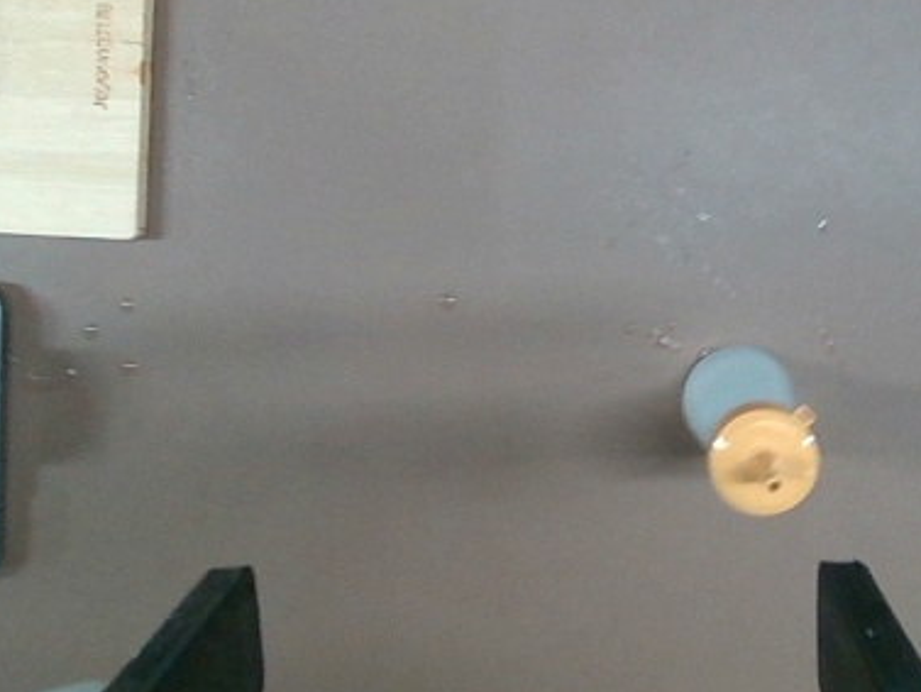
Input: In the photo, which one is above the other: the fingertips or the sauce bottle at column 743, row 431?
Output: In the photo, the sauce bottle at column 743, row 431 is above the fingertips.
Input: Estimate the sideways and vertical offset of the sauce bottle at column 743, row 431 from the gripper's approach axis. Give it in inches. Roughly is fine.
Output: Aligning the claw with the sauce bottle at column 743, row 431 in gripper coordinates takes 3 in to the right and 3 in down.
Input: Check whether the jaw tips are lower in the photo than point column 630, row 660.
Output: No.
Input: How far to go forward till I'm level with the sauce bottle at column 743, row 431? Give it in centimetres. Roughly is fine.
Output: About 30 cm along the axis.
